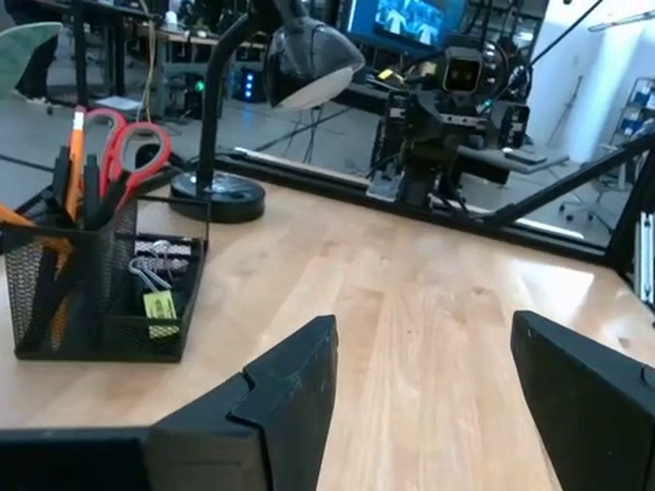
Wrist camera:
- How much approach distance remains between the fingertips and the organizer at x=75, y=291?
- ~17.4 cm
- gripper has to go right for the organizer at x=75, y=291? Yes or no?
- No
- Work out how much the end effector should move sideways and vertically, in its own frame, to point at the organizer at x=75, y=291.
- 21.9 cm left, then 7.3 cm down
